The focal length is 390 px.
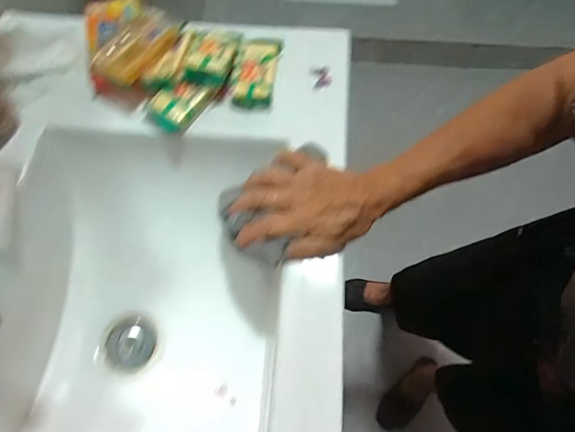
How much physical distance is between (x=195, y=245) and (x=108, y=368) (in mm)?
181

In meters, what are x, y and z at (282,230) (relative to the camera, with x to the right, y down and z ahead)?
(-0.004, 0.014, 0.371)

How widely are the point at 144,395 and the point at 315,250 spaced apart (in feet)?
0.943

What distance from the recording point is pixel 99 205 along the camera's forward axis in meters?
0.491

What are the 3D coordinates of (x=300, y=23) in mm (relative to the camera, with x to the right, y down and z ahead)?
(50, -752, 1514)

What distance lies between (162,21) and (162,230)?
0.844 ft

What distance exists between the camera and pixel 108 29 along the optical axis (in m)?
0.465

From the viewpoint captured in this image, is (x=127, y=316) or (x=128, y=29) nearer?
(x=128, y=29)

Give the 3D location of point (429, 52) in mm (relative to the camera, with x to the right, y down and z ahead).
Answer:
(504, -580, 1373)

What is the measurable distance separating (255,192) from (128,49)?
0.224m

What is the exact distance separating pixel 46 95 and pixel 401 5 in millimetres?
1434

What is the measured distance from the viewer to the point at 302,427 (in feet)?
1.112

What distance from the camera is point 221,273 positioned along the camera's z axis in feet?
1.763

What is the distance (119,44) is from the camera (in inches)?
17.48

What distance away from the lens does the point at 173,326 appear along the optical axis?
0.516 meters

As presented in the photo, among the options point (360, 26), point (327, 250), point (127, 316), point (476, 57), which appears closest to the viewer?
point (327, 250)

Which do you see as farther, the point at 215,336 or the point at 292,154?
the point at 215,336

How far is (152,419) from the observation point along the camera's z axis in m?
0.458

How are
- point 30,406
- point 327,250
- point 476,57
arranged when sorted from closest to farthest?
point 327,250
point 30,406
point 476,57

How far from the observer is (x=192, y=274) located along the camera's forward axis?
532 millimetres

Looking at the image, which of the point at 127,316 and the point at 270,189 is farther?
the point at 127,316

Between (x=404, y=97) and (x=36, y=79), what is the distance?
1.323 m

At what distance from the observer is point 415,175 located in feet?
1.181
